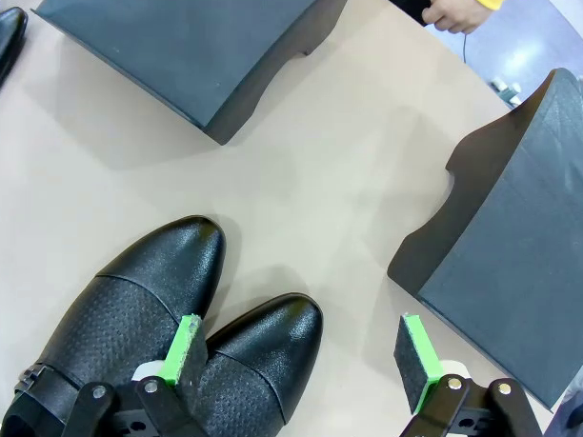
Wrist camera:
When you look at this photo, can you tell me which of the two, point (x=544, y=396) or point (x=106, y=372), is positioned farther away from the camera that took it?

Point (x=544, y=396).

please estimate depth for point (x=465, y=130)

31.9 centimetres.

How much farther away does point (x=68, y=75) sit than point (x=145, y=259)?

4.7 centimetres.

